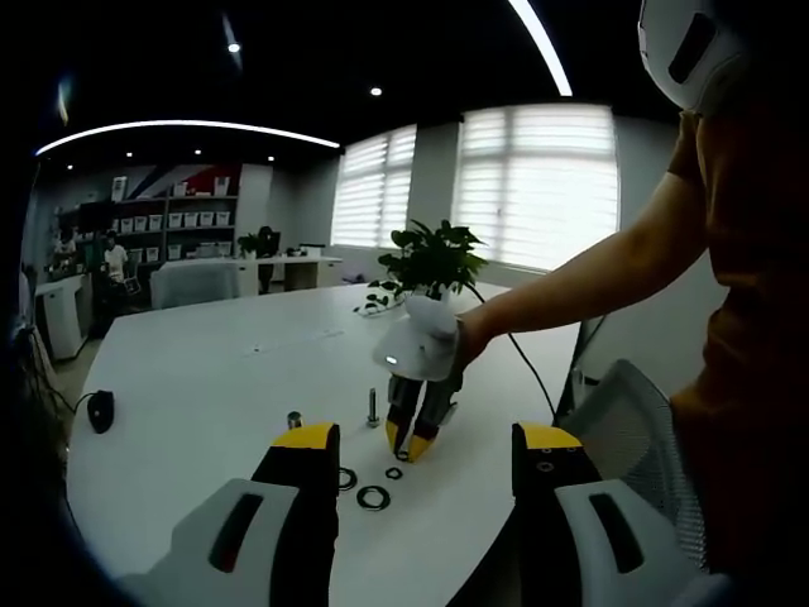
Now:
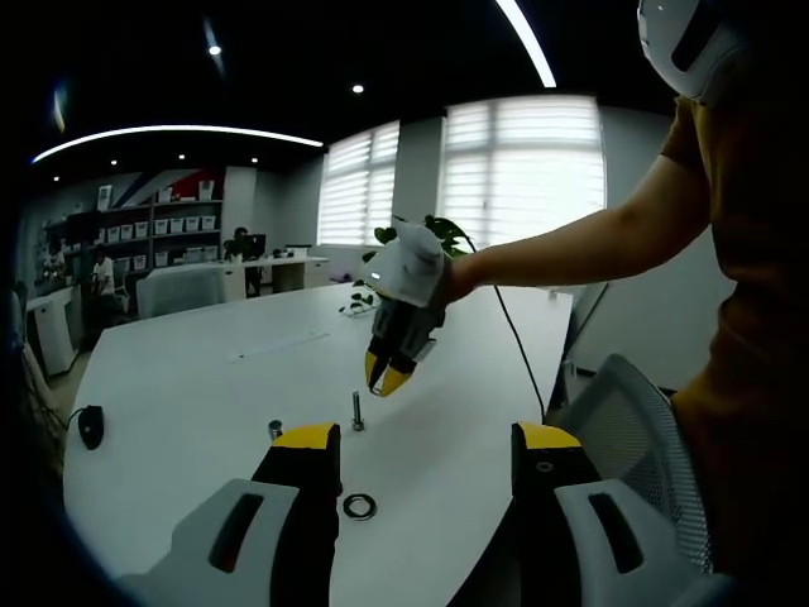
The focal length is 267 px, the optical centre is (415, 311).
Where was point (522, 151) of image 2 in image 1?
[537, 158]
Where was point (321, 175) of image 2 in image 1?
[337, 176]
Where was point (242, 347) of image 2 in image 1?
[257, 341]
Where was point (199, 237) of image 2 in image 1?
[212, 232]
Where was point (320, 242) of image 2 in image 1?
[334, 242]
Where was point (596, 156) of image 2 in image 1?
[609, 165]
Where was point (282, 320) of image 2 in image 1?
[297, 317]
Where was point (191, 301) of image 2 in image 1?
[204, 295]
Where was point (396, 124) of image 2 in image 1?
[413, 128]
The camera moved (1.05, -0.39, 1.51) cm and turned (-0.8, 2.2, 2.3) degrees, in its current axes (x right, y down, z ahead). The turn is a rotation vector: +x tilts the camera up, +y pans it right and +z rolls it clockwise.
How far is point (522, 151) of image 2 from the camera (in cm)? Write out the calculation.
Same point in image 1: (537, 158)
Lens distortion: too large to triangulate
Depth ≈ 199.6 cm
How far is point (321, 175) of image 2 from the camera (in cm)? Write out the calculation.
Same point in image 1: (337, 176)
Lens distortion: too large to triangulate
Depth ≈ 376.6 cm
